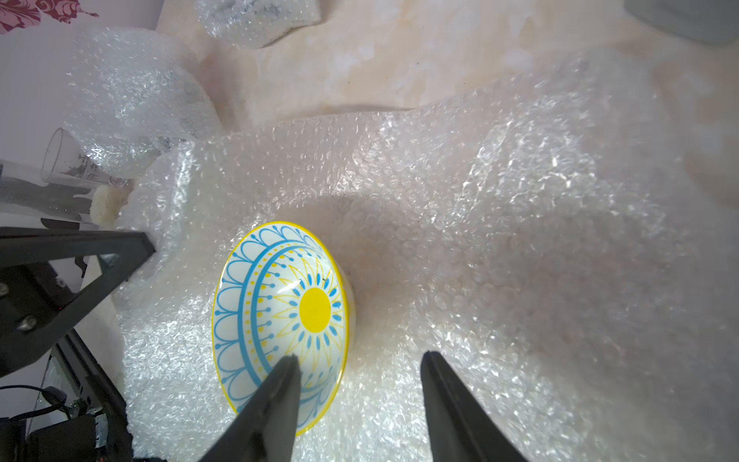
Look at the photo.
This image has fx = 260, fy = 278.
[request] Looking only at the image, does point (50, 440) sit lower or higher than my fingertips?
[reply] Point (50, 440) is lower in the image.
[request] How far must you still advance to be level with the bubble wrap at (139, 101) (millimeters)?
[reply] That'd be 252 millimeters.
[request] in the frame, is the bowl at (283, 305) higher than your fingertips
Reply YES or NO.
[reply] YES.
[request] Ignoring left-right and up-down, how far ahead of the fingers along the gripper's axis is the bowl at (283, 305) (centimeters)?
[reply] 9.6 centimeters along the approach axis.
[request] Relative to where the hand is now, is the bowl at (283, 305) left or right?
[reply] Should be left.
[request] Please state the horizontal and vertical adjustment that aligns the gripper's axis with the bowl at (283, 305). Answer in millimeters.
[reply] You'd move 64 millimeters left and 60 millimeters down.
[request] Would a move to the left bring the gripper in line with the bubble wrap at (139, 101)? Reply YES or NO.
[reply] YES
